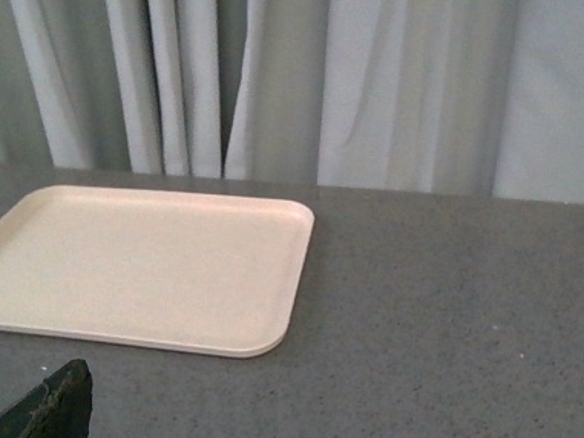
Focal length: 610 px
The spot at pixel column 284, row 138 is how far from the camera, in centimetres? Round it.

68

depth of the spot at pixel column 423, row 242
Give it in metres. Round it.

0.59

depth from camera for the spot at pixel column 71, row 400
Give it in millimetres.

89

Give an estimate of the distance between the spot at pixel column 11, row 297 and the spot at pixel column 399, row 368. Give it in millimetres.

326

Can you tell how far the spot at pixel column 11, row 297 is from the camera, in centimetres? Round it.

51

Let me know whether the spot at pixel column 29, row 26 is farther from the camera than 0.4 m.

yes

